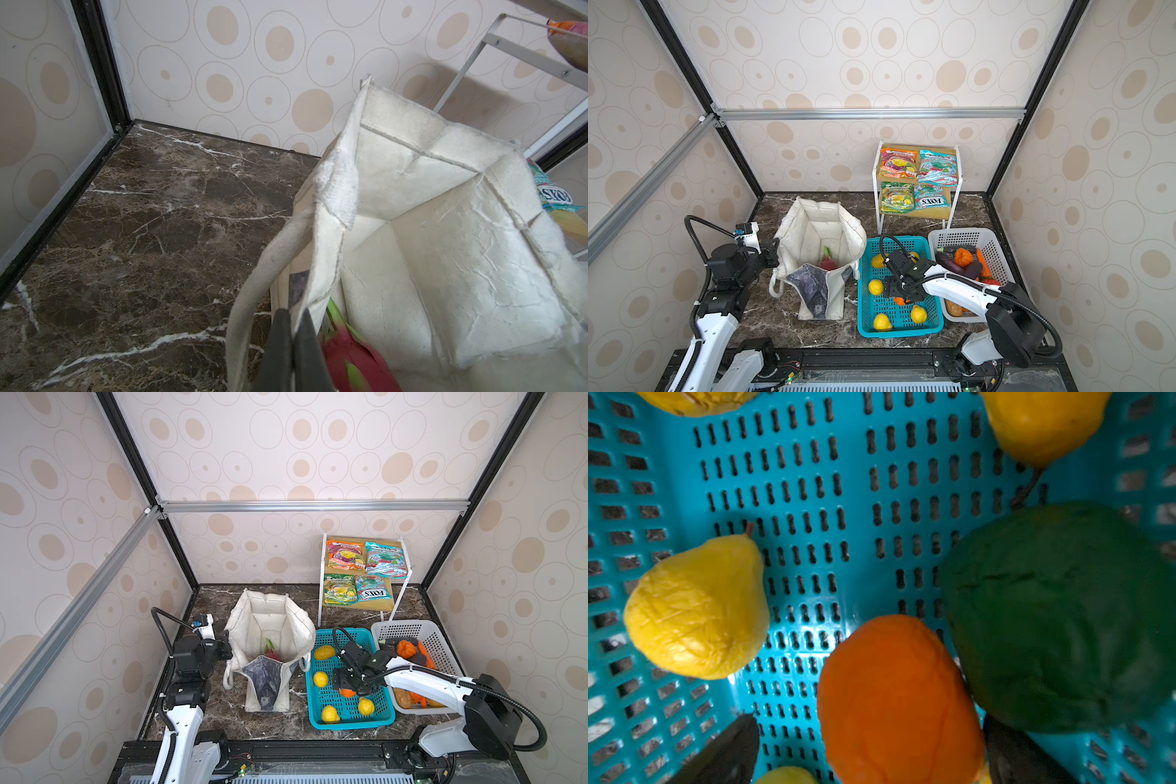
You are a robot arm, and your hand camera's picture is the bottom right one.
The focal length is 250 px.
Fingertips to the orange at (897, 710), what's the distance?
22 mm
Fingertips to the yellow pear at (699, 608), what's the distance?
78 mm
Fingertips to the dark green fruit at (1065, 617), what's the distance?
73 mm
